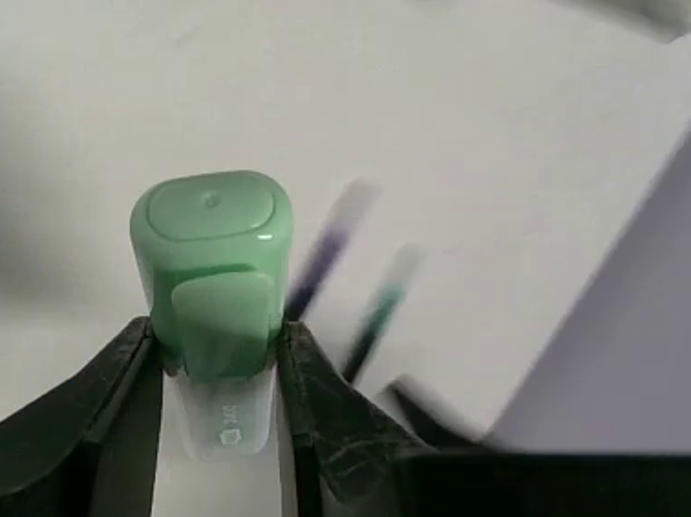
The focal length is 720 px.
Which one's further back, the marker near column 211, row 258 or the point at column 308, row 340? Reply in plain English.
For the marker near column 211, row 258 versus the point at column 308, row 340, the deeper object is the point at column 308, row 340.
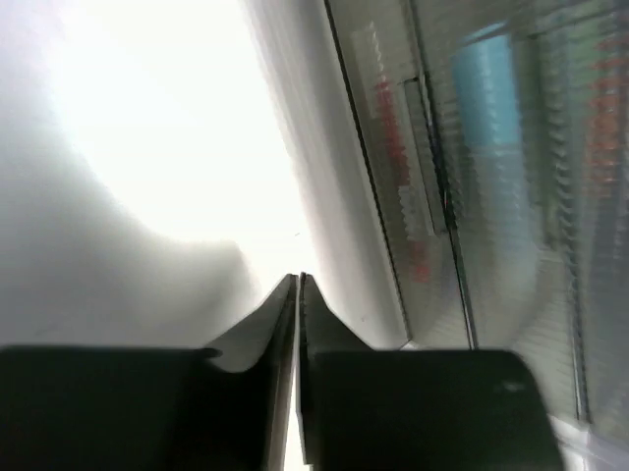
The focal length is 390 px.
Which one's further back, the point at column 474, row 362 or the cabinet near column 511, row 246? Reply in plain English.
For the point at column 474, row 362 versus the cabinet near column 511, row 246, the deeper object is the cabinet near column 511, row 246.
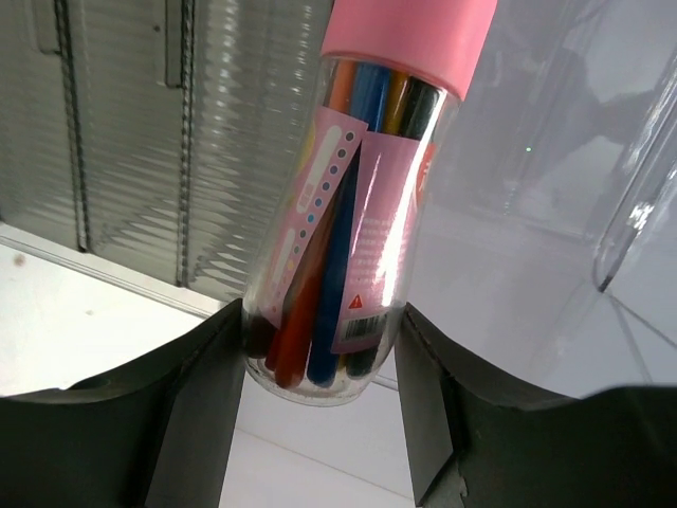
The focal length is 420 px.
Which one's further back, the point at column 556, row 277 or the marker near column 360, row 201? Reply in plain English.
For the point at column 556, row 277 versus the marker near column 360, row 201, the deeper object is the point at column 556, row 277.
